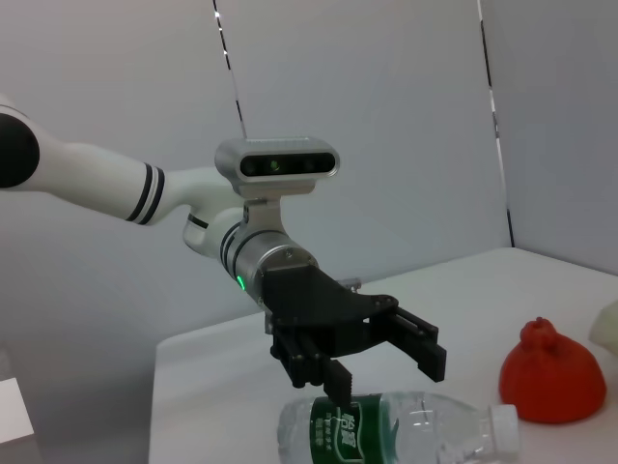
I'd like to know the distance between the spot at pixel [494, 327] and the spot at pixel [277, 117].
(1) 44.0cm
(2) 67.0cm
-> (1) 44.0cm
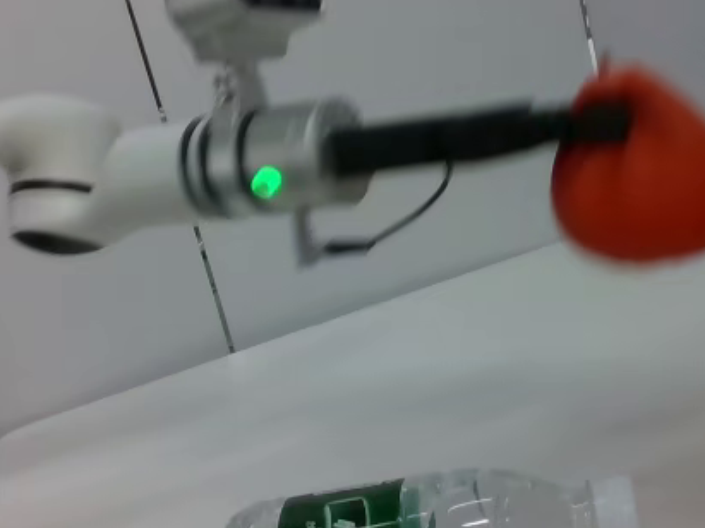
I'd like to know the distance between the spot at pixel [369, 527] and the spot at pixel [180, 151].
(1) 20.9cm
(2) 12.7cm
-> (1) 20.9cm
